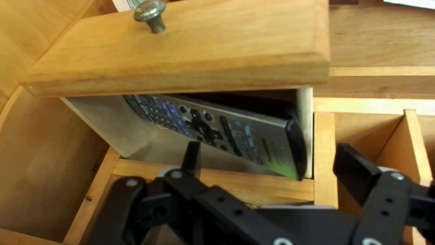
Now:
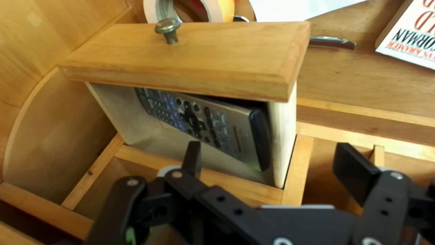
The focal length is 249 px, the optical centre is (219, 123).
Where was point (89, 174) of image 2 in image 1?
[87, 200]
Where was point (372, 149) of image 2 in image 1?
[402, 115]
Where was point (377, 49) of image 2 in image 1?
[384, 0]
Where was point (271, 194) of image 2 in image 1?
[301, 188]
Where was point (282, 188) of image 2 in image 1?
[311, 177]
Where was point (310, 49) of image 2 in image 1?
hidden
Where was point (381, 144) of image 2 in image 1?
[412, 107]
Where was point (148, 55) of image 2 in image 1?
[132, 52]
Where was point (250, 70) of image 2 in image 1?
[274, 51]
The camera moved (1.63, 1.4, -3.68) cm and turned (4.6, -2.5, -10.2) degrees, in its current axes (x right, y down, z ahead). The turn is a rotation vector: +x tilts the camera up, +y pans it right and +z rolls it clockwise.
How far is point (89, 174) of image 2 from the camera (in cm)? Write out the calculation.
Same point in image 1: (87, 200)
Lens distortion: small
Corrected for the turn = (87, 200) rotated by (-4.6, 2.5, 10.2) degrees = (84, 196)
Disparity in y = 196 - 174 = 22 px
Pixels from centre = 196 - 123 = 73 px
Depth = (focal length * move down - pixels from centre * move ahead) / disparity = (249 * 1.4 - 73 * (-3.68)) / 22 = (348.6 - (-268.64)) / 22 = 617.24 / 22 = 28.1 cm
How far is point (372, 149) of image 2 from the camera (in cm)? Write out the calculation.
Same point in image 1: (402, 115)
Lens distortion: small
Corrected for the turn = (402, 115) rotated by (-4.6, 2.5, 10.2) degrees = (417, 170)
Disparity in x = 417 - 372 = 45 px
Pixels from centre = 417 - 219 = 198 px
Depth = (focal length * move right - pixels from centre * move ahead) / disparity = (249 * 1.63 - 198 * (-3.68)) / 45 = (405.87 - (-728.64)) / 45 = 1134.51 / 45 = 25.2 cm
